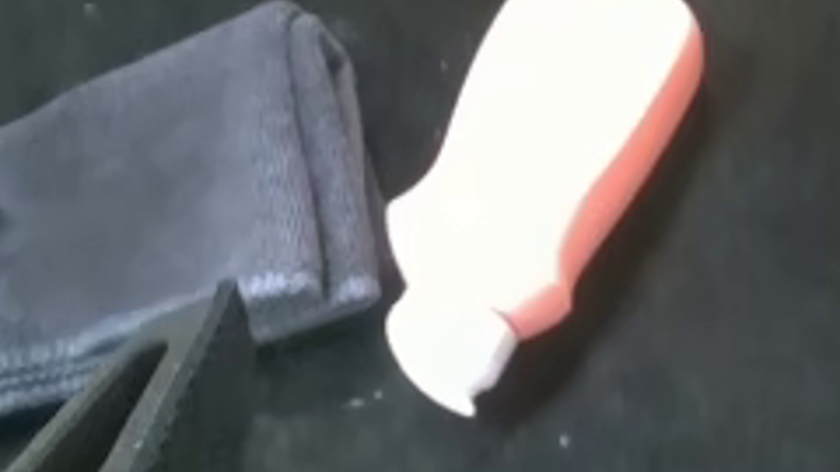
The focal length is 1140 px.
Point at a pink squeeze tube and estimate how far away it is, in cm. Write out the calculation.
Position in the image: (593, 50)
Opposite edges: (448, 134), (610, 230)
Apparent size = sqrt((610 - 448)^2 + (230 - 134)^2) = 188 px
Actual size ≈ 4.7 cm
Depth = focal length * actual size / apparent size = 1140 * 4.7 / 188 = 28.5 cm
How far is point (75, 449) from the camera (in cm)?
10.1
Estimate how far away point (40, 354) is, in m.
0.283
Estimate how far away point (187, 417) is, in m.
0.109
